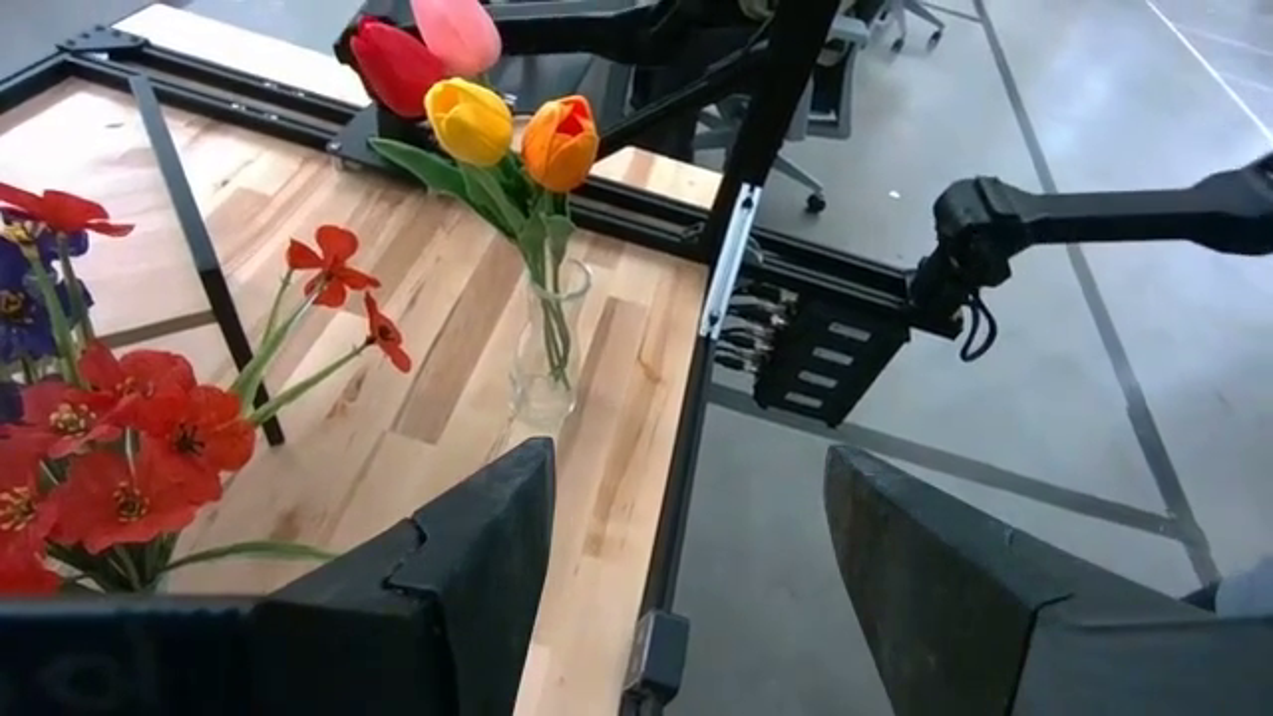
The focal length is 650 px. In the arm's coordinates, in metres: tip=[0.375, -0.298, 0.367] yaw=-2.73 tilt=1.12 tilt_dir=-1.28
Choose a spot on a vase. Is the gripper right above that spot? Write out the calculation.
Vase: pixel (553, 287)
Going straight down, the gripper lands: below the picture
Offset right in the picture ≈ -0.021 m
Offset up in the picture ≈ 0.277 m
Picture right, in the arm's axes = (cos(yaw), sin(yaw)) = (cos(-2.73), sin(-2.73)) = (-0.916, -0.400)
Picture up, in the arm's axes = (-sin(yaw), cos(yaw)) = (0.400, -0.916)
Move = offset right · picture right + offset up · picture up = -0.021 · (-0.916, -0.400) + 0.277 · (0.400, -0.916) = (0.130, -0.245) m
Target = tip + move = (0.375, -0.298) + (0.130, -0.245) = (0.505, -0.543) m
Distance to move = √(0.130² + (-0.245)²) = 0.277 m
Lined up (within 0.02 m)? 0.277 ≥ 0.02, so no
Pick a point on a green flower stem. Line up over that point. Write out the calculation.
Green flower stem: pixel (64, 339)
Going straight down, the gripper lands: below the picture
Offset right in the picture ≈ -0.180 m
Offset up in the picture ≈ 0.086 m
Picture right, in the arm's axes = (cos(yaw), sin(yaw)) = (cos(-2.73), sin(-2.73)) = (-0.916, -0.400)
Picture up, in the arm's axes = (-sin(yaw), cos(yaw)) = (0.400, -0.916)
Move = offset right · picture right + offset up · picture up = -0.180 · (-0.916, -0.400) + 0.086 · (0.400, -0.916) = (0.199, -0.007) m
Target = tip + move = (0.375, -0.298) + (0.199, -0.007) = (0.574, -0.305) m
Distance to move = √(0.199² + (-0.007)²) = 0.199 m
Lined up before the move (within 0.02 m)? 0.199 ≥ 0.02, so no
